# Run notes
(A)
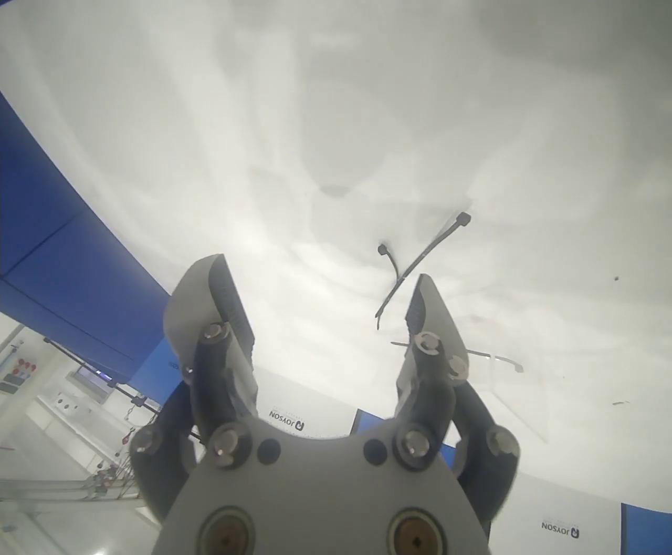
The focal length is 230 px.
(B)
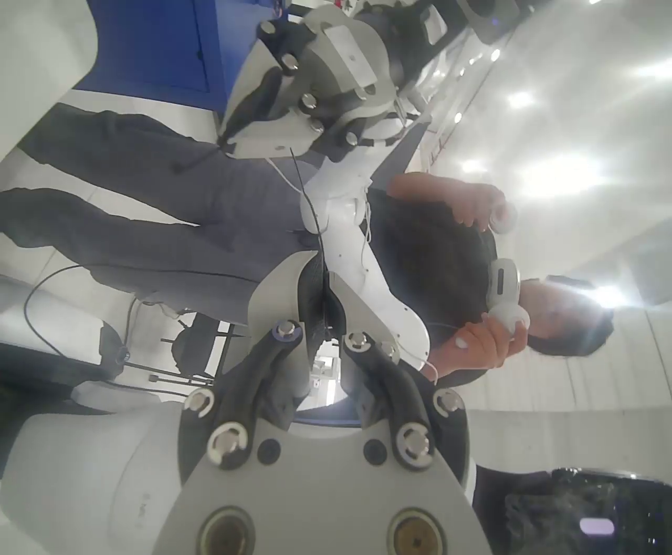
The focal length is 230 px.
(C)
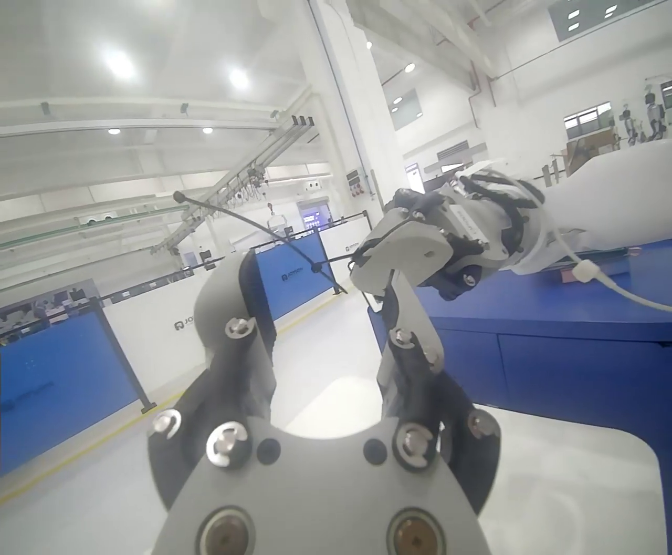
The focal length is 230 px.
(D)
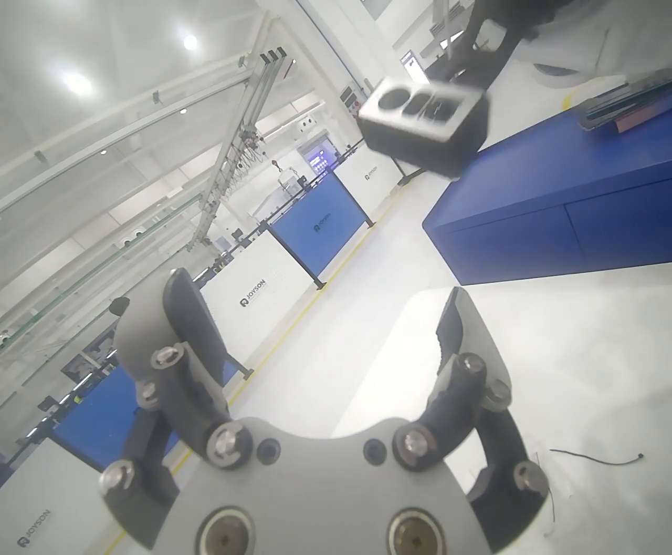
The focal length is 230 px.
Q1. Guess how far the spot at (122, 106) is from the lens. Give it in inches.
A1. 115.2

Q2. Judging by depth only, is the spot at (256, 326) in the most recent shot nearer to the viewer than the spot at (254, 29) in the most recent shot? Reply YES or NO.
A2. YES

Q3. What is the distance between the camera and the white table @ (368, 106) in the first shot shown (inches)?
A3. 3.3

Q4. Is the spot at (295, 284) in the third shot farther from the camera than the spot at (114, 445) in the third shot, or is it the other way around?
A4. spot at (295, 284) in the third shot

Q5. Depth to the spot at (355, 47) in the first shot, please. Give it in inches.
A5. 2.9

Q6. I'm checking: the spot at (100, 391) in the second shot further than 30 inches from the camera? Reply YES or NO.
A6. NO

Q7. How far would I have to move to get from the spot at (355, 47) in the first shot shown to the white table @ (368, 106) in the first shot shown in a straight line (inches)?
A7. 0.7

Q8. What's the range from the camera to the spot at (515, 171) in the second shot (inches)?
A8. 120.4

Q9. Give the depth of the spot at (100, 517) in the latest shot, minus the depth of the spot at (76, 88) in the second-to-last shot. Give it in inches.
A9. -25.3

